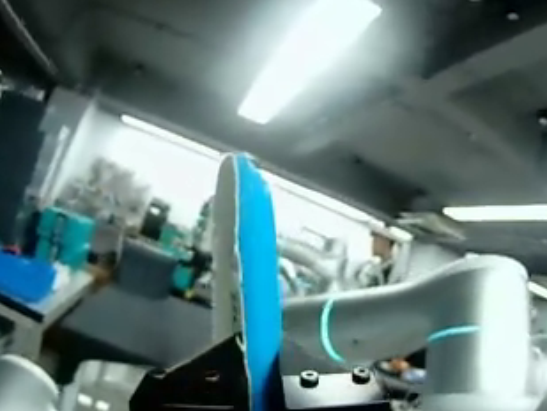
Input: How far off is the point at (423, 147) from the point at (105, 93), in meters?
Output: Just about 4.237 meters.
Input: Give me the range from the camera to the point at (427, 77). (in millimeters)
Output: Depth: 2472 millimeters.
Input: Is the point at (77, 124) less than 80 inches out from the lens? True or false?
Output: false
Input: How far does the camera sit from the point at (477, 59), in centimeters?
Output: Roughly 198.2 centimeters from the viewpoint.
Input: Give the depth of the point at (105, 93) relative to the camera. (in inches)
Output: About 187.6 inches from the camera.
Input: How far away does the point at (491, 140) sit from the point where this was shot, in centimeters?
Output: About 291.6 centimeters from the camera.
